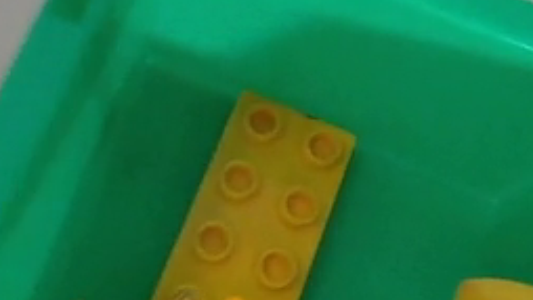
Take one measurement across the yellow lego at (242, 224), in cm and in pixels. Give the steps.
Real size ≈ 2.9 cm
Edge pixels: (193, 205), (314, 253)
Size in pixels = √((314 − 193)² + (253 − 205)²) = 130 px
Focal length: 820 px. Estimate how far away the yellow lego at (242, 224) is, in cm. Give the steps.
Depth = focal length × real size / size in pixels = 820 × 2.9 / 130 = 18.3 cm
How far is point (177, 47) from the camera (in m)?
0.204
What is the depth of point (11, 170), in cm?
13.4
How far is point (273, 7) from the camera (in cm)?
16.9
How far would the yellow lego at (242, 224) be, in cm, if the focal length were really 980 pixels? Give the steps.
Depth = focal length × real size / size in pixels = 980 × 2.9 / 130 = 21.9 cm
